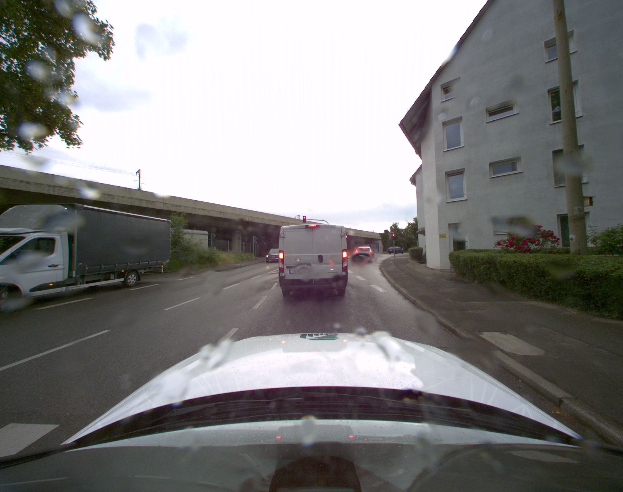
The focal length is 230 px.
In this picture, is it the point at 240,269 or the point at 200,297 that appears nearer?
the point at 200,297

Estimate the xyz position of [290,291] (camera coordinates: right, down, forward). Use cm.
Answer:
(-81, 146, 735)

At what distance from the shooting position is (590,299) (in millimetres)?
4436

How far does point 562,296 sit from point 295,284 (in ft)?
20.2

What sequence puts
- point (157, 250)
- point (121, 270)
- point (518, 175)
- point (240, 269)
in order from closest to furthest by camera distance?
point (121, 270), point (518, 175), point (157, 250), point (240, 269)

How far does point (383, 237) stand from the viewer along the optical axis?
72.5 meters

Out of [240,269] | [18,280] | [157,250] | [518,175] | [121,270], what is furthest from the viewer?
[240,269]

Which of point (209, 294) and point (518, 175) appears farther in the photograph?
point (518, 175)

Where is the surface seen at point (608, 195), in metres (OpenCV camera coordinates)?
(11.24, -1.86, 8.94)

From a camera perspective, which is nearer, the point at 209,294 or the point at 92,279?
the point at 209,294

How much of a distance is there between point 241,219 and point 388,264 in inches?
946

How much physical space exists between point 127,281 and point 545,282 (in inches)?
567

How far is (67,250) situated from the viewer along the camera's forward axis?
780 cm

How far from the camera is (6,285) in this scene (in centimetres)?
648

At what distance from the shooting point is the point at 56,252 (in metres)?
7.56

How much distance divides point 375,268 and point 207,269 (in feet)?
41.3

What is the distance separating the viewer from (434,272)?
1151 centimetres

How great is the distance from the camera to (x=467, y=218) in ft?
38.3

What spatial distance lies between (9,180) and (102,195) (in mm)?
5474

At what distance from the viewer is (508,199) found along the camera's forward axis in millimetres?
10728

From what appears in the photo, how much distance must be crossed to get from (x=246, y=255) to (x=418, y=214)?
69.6 ft

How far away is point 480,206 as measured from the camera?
37.2ft

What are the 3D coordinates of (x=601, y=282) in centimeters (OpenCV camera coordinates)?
(508, 66, 415)
